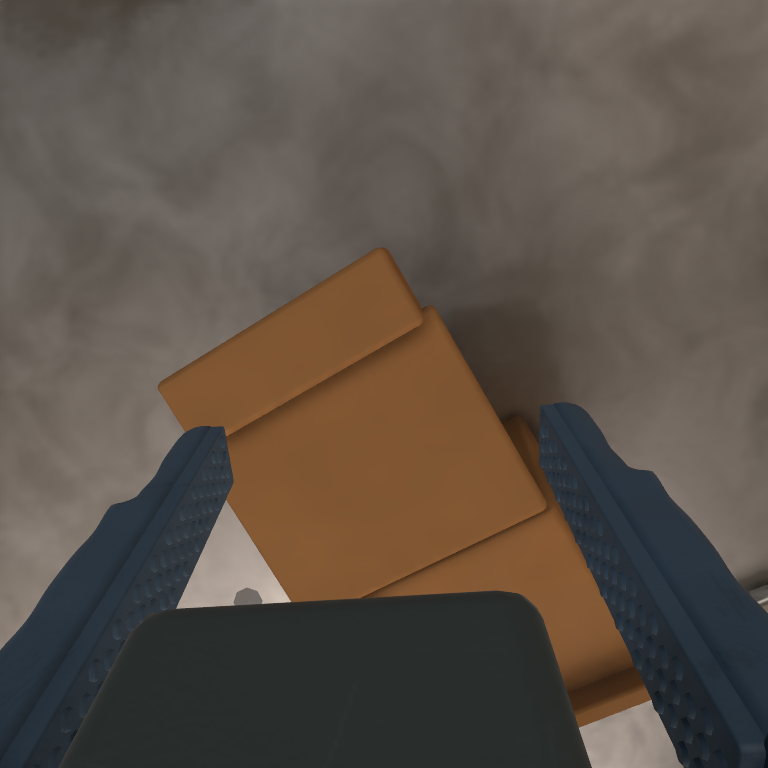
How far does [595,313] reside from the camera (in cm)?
34.6

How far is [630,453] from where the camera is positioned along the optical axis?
0.374 metres

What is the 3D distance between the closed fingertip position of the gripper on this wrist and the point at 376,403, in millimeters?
104

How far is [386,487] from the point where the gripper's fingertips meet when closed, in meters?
0.115

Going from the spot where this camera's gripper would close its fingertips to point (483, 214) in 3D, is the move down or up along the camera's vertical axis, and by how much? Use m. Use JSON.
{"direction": "up", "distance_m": 0.103}

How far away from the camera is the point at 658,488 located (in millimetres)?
121

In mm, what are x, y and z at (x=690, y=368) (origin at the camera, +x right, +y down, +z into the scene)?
(168, -9, 354)

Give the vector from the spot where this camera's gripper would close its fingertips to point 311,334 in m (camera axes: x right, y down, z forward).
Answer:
(-0.029, -0.036, 0.095)

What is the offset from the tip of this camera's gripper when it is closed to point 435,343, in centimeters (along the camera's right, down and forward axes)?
(2.1, -3.2, 9.5)

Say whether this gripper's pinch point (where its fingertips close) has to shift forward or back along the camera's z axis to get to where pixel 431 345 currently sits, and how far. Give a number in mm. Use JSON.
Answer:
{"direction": "forward", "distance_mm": 95}

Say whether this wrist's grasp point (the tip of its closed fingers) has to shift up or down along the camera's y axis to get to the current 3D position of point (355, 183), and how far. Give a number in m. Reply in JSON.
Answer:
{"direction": "up", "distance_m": 0.118}

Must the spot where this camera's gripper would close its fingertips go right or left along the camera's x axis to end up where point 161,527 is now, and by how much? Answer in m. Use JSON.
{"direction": "left", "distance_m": 0.042}

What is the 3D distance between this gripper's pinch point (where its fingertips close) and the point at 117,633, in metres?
0.083

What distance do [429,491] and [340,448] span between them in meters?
0.043

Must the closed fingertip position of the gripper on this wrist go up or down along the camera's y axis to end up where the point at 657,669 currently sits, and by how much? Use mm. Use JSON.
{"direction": "down", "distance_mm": 26}

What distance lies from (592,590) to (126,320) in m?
0.281

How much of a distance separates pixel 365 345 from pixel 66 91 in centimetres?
20.9

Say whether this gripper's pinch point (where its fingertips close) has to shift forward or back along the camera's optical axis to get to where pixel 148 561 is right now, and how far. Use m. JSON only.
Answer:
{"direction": "back", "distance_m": 0.055}

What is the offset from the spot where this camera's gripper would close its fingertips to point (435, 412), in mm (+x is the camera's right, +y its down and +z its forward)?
(22, -4, 101)

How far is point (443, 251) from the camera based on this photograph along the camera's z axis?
0.339 m
